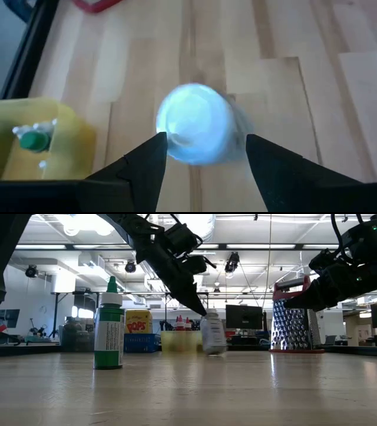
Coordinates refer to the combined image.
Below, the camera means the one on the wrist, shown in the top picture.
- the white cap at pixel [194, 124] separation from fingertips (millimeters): 20
